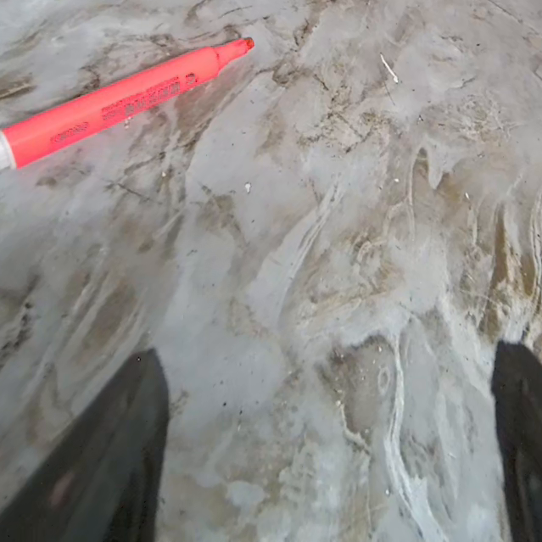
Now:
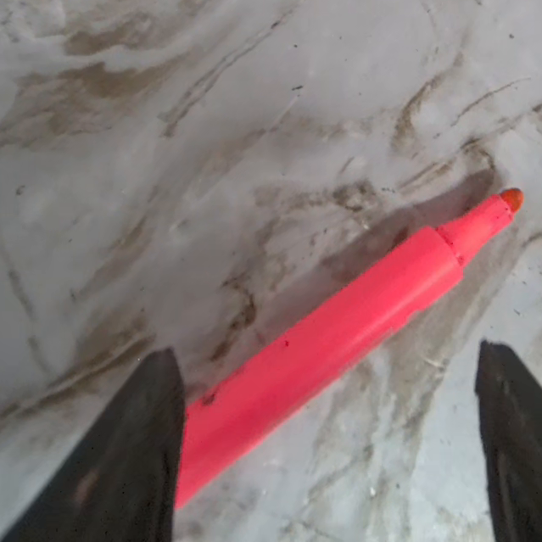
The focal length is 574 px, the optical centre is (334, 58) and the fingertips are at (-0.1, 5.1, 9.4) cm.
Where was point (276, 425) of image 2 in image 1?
[108, 129]
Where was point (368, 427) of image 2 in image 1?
[163, 143]
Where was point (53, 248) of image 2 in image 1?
out of view
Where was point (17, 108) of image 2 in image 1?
out of view
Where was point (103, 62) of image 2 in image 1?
out of view
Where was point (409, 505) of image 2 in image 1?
[185, 183]
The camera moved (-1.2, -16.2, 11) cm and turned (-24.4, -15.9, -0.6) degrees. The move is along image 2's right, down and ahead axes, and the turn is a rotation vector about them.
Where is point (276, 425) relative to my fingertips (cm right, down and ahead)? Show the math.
In image 1: (108, 129)
Lens distortion: small
Corrected for the turn = (108, 129) rotated by (24.4, 15.9, 0.6) degrees = (275, -121)
Disparity in y = -121 - 425 = -546 px
Pixels from centre = -121 - 58 = -179 px
Depth = (focal length · move down - pixels from centre · move ahead) / disparity = (574 · (-16.2) - (-179) · 11) / (-546) = (-9298.8 - (-1969)) / (-546) = -7329.8 / (-546) = 13.4 cm
Right of the camera ≈ -1.3 cm
Down from the camera ≈ 8.0 cm
Offset = (right, down, depth) - fingertips = (-1.3, 8.0, 13.4) - (-0.1, 5.1, 9.4) = (-1.2, 2.9, 4.0) cm
Would the fingertips close on that exact spot? no
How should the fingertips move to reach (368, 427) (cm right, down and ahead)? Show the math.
In image 1: (163, 143)
Lens distortion: small
Corrected for the turn = (163, 143) rotated by (24.4, 15.9, 0.6) degrees = (327, -107)
Disparity in y = -107 - 427 = -534 px
Pixels from centre = -107 - 58 = -165 px
Depth = (focal length · move down - pixels from centre · move ahead) / disparity = (574 · (-16.2) - (-165) · 11) / (-534) = (-9298.8 - (-1815)) / (-534) = -7483.8 / (-534) = 14.0 cm
Right of the camera ≈ 0.8 cm
Down from the camera ≈ 8.4 cm
Offset = (right, down, depth) - fingertips = (0.8, 8.4, 14.0) - (-0.1, 5.1, 9.4) = (0.9, 3.3, 4.6) cm
Would the fingertips close on that exact spot? no
